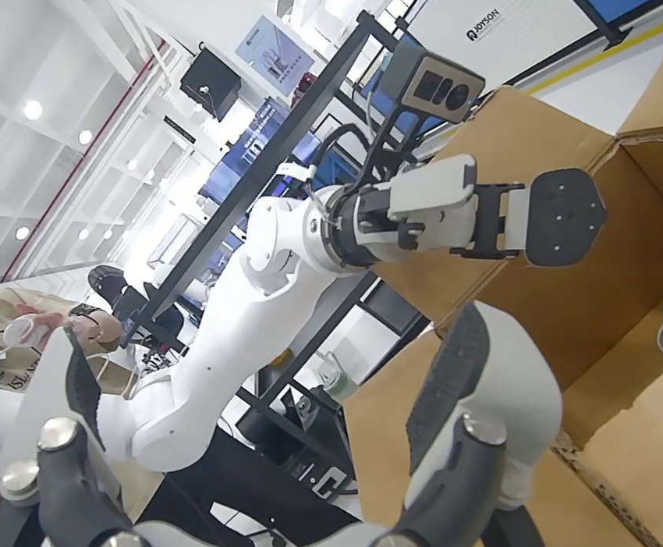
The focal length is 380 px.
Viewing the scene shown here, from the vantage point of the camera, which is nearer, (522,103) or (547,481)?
(547,481)

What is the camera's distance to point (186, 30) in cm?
380.9

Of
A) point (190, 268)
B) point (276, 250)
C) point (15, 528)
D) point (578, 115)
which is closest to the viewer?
point (15, 528)

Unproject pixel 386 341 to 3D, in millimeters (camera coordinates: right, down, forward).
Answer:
(296, 413, 2186)

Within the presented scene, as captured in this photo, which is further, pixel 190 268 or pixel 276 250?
pixel 190 268

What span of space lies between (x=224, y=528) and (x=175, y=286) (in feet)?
1.91

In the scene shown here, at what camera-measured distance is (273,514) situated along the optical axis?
0.90 m

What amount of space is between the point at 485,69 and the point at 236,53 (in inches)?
94.34

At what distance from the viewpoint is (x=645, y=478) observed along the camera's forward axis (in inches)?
6.93

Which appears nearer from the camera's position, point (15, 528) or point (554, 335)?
point (15, 528)

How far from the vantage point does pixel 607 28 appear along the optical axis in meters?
2.39

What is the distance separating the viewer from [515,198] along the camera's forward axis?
26.2 centimetres

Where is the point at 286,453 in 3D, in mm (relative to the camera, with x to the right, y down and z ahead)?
(-182, 727, 1451)

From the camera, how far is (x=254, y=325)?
395 millimetres

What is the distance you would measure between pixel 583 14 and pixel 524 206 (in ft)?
9.74

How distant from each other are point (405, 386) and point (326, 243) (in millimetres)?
151

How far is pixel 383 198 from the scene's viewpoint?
25.9 centimetres

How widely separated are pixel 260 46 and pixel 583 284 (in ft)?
13.99

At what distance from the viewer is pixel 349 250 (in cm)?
31.0

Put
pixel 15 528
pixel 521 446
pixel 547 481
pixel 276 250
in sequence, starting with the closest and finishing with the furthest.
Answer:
pixel 15 528, pixel 521 446, pixel 547 481, pixel 276 250

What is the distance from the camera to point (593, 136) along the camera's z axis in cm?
36.3

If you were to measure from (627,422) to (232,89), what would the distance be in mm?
4473

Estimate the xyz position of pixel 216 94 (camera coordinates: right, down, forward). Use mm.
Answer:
(-1254, -1907, 3996)
